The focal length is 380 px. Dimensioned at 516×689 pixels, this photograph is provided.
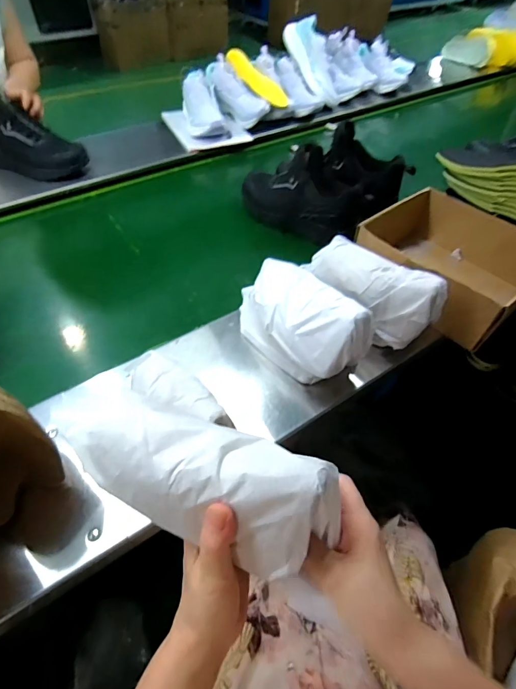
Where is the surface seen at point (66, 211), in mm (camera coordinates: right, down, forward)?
(-438, -303, 863)

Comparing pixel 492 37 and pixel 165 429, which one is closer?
pixel 165 429

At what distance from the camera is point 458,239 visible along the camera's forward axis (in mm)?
761

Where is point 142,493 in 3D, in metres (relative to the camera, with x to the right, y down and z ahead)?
(-0.081, 0.104, 0.259)

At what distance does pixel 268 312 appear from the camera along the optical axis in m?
0.553

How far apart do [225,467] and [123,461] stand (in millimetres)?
74

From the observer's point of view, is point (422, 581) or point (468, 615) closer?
point (422, 581)

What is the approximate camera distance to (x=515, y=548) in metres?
0.645

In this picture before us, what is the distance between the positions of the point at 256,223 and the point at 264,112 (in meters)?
0.390

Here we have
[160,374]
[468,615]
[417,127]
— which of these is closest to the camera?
[160,374]

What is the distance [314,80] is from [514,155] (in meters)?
0.585

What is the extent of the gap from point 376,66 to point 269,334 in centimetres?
118.9

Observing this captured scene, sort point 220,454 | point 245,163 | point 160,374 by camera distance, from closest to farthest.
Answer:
1. point 220,454
2. point 160,374
3. point 245,163

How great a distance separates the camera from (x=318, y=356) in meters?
0.507

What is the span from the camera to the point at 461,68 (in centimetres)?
146.3

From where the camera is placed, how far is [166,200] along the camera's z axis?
3.075 ft

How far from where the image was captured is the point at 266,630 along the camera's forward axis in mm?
461

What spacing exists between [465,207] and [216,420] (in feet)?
2.079

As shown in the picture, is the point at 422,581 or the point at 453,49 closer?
the point at 422,581

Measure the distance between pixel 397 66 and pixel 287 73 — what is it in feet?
1.474

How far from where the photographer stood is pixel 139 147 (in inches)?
47.34

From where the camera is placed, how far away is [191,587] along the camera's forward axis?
0.850 ft

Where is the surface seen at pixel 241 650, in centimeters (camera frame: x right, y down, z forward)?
(-2.0, 35.6, 42.6)
